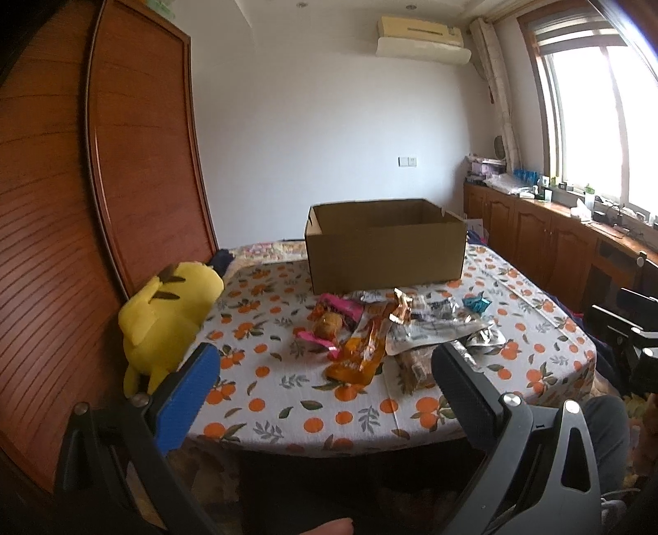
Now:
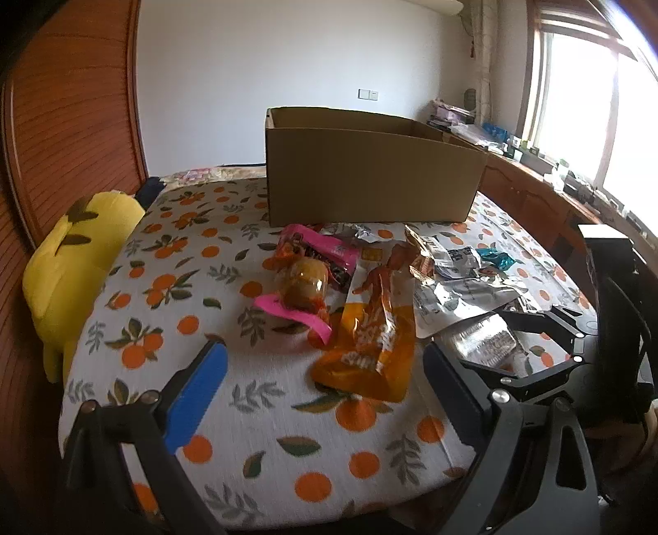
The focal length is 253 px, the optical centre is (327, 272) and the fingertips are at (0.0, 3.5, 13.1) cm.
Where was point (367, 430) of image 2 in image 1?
[350, 401]
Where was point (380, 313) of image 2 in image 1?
[367, 341]
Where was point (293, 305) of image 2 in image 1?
[318, 336]
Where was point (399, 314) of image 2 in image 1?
[380, 342]
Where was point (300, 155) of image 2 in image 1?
[328, 251]
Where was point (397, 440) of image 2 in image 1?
[366, 408]
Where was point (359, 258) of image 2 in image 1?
[365, 312]
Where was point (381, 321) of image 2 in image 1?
[366, 345]
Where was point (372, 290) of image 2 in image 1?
[368, 330]
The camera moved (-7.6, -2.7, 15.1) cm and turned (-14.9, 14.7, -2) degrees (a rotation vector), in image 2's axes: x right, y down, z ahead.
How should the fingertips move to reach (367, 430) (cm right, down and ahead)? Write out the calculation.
Same point in image 1: (350, 401)
Lens distortion: significant, but it mostly cancels in the depth
With the camera's turn undone = (350, 401) rotated by (14.9, -14.7, 2) degrees = (282, 327)
Shift in y = 327 - 430 = -103 px
Pixels from centre = 327 - 272 = 55 px
Depth = (focal length × move down - pixels from centre × move ahead) / shift = (253 × (-2.7) - 55 × 15.1) / (-103) = (-683.1 - 830.5) / (-103) = -1513.6 / (-103) = 14.7 cm
Right of the camera ≈ 2.7 cm
Down from the camera ≈ 10.8 cm
From the fingertips = (right, down, depth) - fingertips = (2.7, 10.8, 14.7) - (0.0, 3.5, 13.1) = (2.7, 7.3, 1.6) cm
Would the fingertips close on that exact spot? no
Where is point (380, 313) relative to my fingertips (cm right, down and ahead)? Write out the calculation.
Same point in image 1: (367, 341)
Lens distortion: small
With the camera's turn undone = (367, 341) rotated by (14.9, -14.7, 2) degrees = (300, 273)
Shift in x = 300 - 380 = -80 px
Pixels from centre = 300 - 327 = -27 px
Depth = (focal length × move right - pixels from centre × move ahead) / shift = (253 × (-7.6) - (-27) × 15.1) / (-80) = (-1922.8 - (-407.7)) / (-80) = -1515.1 / (-80) = 18.9 cm
Right of the camera = (x - centre x) × depth / focal length = (380 - 327) × 18.9 / 253 = 4.0 cm
Down from the camera = (y - centre y) × depth / focal length = (313 - 272) × 18.9 / 253 = 3.1 cm
From the fingertips = (right, down, depth) - fingertips = (4.0, 3.1, 18.9) - (0.0, 3.5, 13.1) = (4.0, -0.4, 5.8) cm
Would the fingertips close on that exact spot? no
